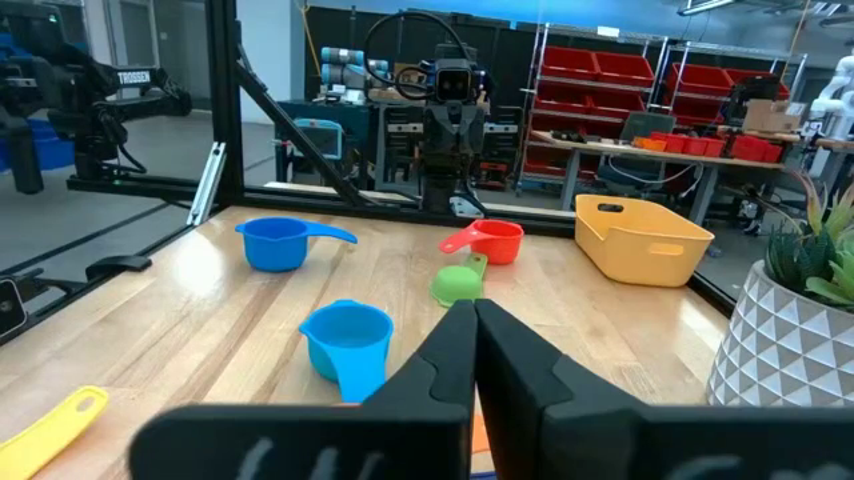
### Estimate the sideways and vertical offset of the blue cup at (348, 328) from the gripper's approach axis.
8.3 centimetres to the left, 15.3 centimetres down

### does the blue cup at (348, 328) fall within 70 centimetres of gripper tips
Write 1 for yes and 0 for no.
1

